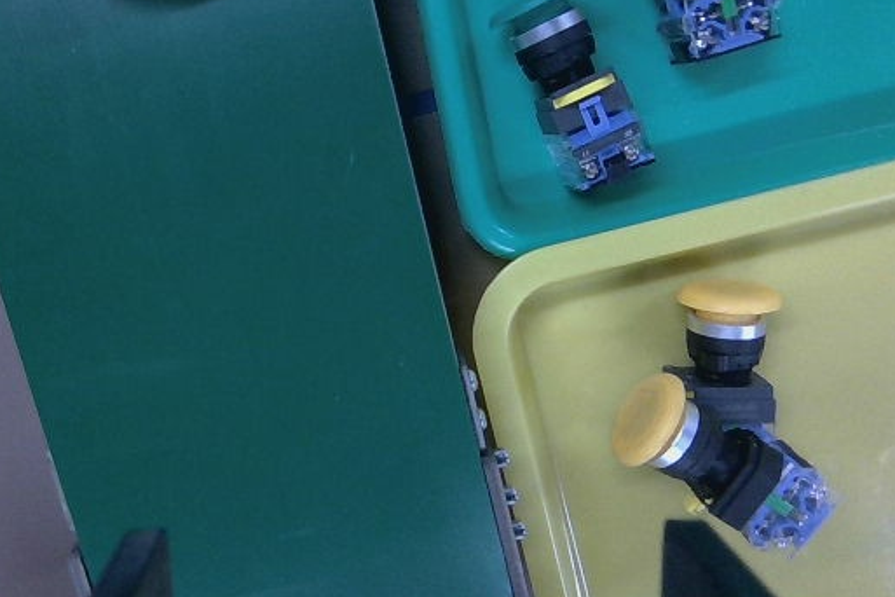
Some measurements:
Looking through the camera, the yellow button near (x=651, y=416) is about 299 mm away.
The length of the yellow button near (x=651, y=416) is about 38 mm.
